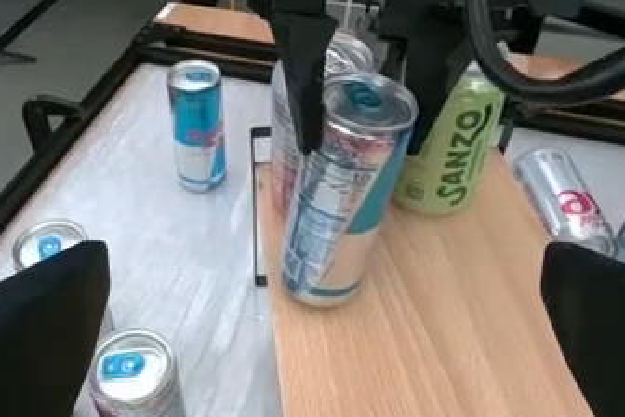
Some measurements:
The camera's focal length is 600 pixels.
If the gripper pulled the green can located at (456,146) sideways toward itself, which way would the green can located at (456,146) slide, right or left, from the camera's view?
Left
Should a gripper that must stay clear of the green can located at (456,146) avoid moving right from the tall silver-and-blue can located at (339,192), as seen by the camera?
Yes
